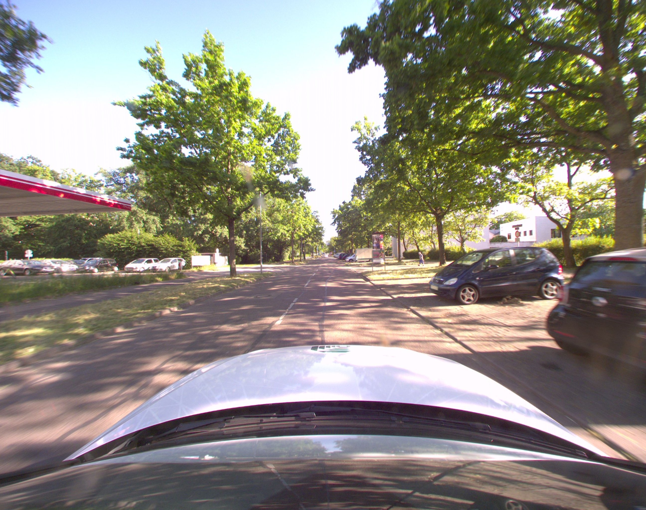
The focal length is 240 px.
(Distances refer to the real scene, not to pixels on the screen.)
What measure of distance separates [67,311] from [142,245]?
79.7ft

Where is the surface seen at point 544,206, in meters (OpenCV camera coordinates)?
(15.53, -3.35, 17.32)

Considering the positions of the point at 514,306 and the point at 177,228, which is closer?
the point at 514,306

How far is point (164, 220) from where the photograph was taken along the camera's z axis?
138 feet

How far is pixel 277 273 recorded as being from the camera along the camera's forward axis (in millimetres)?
23323

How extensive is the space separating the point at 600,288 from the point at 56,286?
16.9m

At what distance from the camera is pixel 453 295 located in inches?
280

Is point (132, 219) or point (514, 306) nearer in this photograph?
point (514, 306)

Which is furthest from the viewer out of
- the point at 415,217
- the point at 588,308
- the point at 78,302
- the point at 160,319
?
the point at 415,217

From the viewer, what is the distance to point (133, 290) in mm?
12045

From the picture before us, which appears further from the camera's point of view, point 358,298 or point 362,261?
point 362,261

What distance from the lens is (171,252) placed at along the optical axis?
27.5 m

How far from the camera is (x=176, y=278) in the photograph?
1801 centimetres

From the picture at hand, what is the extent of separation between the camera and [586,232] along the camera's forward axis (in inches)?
655

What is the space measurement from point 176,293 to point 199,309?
356 cm

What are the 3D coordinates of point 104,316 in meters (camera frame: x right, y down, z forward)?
(-6.26, 1.73, 6.79)

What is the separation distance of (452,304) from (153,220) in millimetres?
46279

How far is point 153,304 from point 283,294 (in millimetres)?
4463

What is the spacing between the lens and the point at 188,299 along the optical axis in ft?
30.8

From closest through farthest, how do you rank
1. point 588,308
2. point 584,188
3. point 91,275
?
point 588,308, point 91,275, point 584,188

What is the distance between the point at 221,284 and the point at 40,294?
6.83 metres

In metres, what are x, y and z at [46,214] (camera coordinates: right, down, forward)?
(-19.97, -2.78, 17.16)

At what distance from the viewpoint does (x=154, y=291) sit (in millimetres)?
11420
